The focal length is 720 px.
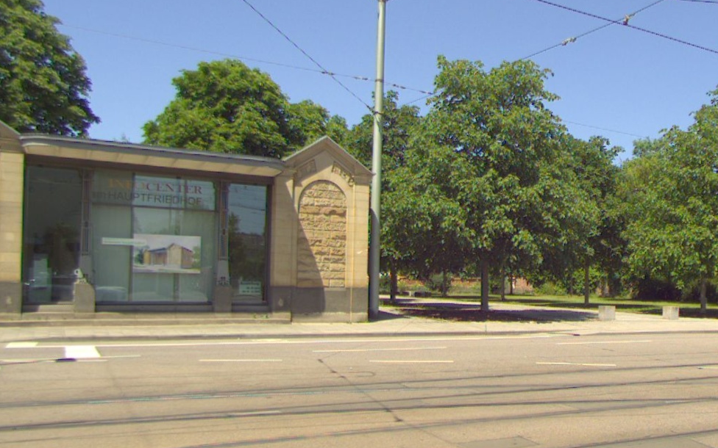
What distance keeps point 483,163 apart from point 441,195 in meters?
2.01

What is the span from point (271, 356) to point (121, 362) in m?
2.21

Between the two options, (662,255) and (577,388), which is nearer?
(577,388)

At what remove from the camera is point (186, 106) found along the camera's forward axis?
1512 inches

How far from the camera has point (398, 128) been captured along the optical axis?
33415mm

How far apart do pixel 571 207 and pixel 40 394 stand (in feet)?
62.2

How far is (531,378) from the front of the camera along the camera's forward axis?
10.1m

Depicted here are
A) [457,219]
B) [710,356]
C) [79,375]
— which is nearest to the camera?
[79,375]

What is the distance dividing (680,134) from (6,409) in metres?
29.2

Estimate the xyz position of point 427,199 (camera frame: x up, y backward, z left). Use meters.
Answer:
(0.76, -23.54, -2.24)

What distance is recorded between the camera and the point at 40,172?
24.3m

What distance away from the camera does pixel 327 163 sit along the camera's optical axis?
2258cm

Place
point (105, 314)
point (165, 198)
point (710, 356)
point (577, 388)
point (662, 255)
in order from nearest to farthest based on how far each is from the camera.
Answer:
point (577, 388) < point (710, 356) < point (105, 314) < point (165, 198) < point (662, 255)

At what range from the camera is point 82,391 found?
9.13 meters

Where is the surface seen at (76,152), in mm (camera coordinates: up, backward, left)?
(1720, -20274, 7082)

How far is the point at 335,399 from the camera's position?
8.57 m

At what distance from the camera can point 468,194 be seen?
23566 millimetres

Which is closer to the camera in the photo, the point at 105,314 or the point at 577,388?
the point at 577,388

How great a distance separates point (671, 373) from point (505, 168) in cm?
1616

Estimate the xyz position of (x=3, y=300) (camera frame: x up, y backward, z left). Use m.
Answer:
(-1.85, -19.36, 8.50)

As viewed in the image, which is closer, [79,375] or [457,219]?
[79,375]

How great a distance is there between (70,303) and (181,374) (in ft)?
35.2

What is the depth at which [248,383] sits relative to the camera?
984 centimetres
